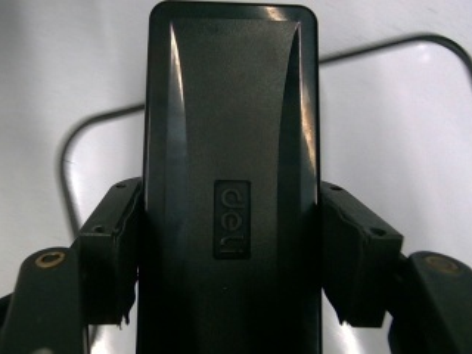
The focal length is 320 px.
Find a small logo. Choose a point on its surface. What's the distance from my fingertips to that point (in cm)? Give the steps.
Where the fingertips would meet: pixel (216, 195), depth ≈ 11.2 cm
Small logo: pixel (232, 191), depth ≈ 7.8 cm
Forward = object depth - fingertip depth = 7.8 - 11.2 = -3.4 cm
Right of the fingertips ≈ 0.1 cm
Down from the fingertips ≈ -0.3 cm
Straight-line distance = √(forward² + right² + down²) = √((-3.4)² + 0.1² + (-0.3)²) = 3.4 cm
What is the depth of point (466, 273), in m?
0.057
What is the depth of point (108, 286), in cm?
6.4
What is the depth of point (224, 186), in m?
0.078
